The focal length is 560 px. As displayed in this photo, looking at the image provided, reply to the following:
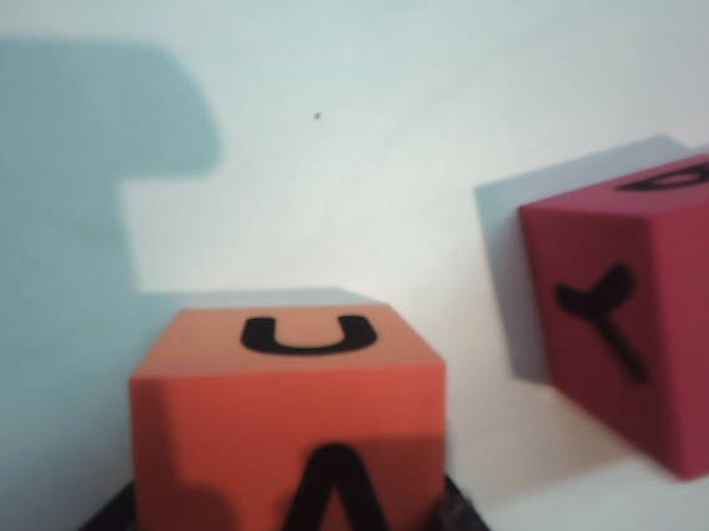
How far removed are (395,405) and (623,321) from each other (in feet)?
0.16

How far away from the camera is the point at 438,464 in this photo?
0.10 m

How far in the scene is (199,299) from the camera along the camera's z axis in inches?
5.41

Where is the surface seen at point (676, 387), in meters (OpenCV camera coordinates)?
(0.057, 0.022, 0.101)

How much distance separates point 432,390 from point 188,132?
0.269 feet

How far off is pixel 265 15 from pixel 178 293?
0.225ft

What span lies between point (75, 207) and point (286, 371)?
2.83 inches

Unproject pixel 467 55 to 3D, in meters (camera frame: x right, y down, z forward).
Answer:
(0.028, -0.052, 0.139)

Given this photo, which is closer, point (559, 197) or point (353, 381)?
point (353, 381)

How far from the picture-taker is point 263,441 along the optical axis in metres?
0.09

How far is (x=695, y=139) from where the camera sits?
0.15 metres

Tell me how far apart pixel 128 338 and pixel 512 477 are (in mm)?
109

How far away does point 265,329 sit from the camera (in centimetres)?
12.3

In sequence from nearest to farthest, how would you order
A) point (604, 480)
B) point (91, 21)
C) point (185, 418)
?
point (185, 418) → point (91, 21) → point (604, 480)

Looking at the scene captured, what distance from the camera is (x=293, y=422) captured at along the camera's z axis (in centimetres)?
9.3

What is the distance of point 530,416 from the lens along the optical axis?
0.511ft

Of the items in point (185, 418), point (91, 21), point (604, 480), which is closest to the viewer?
point (185, 418)

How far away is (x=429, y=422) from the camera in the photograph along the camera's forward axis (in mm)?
97

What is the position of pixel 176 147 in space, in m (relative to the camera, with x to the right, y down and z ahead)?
(-0.041, -0.028, 0.132)

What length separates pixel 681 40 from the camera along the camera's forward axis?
14.7 cm

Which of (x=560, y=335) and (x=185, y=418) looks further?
(x=560, y=335)

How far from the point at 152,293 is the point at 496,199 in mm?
89
